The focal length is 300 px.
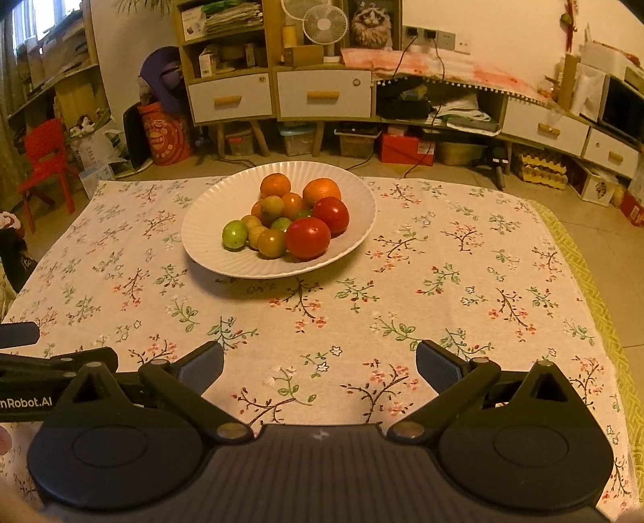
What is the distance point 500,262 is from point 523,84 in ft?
3.77

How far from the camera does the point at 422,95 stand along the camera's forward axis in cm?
92.2

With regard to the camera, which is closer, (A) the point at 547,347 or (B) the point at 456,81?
(A) the point at 547,347

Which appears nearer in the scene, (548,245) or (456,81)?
(548,245)

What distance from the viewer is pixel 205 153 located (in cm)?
133.1

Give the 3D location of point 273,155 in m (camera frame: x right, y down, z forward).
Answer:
(-0.206, -0.524, 1.245)

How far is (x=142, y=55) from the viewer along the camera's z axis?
1.07 metres

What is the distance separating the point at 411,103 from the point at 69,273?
1.15 metres

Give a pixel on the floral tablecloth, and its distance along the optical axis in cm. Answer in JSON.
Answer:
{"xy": [442, 281], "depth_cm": 27.2}

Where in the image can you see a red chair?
(44, 157)

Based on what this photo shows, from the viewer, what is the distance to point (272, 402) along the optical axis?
8.02 inches

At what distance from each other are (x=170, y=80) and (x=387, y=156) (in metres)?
1.02

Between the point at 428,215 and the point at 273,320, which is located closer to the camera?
the point at 273,320

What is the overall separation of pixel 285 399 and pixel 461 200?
1.105ft

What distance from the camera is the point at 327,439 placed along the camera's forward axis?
54 mm

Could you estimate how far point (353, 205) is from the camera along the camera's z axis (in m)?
0.32

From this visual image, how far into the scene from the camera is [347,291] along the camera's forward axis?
0.28 meters

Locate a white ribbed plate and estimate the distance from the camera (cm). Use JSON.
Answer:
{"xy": [209, 225], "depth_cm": 32.0}

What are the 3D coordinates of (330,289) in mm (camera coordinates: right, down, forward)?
(10, 14, 278)

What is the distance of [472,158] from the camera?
3.658ft
